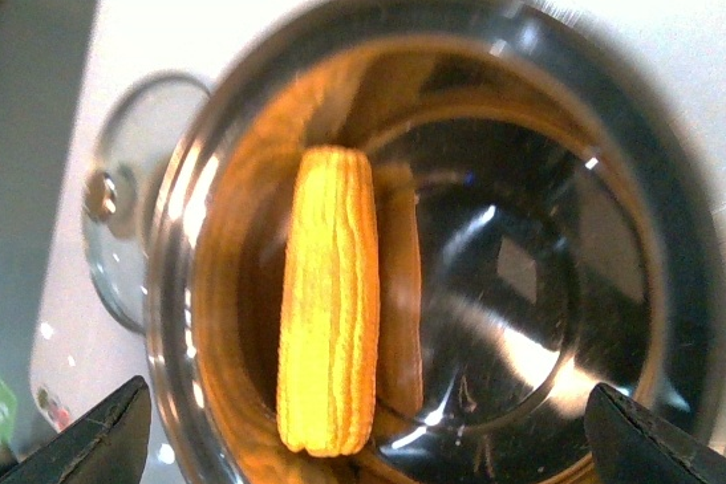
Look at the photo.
[request] Would you say the corn @ (x=331, y=287) is wider than 10 cm? Return a boolean.
[reply] false
[request] At what distance from the camera does the corn @ (x=331, y=287) appear in cm?
[reply] approx. 24.1 cm
[request] real length of the corn @ (x=331, y=287) in cm?
[reply] approx. 14.5 cm
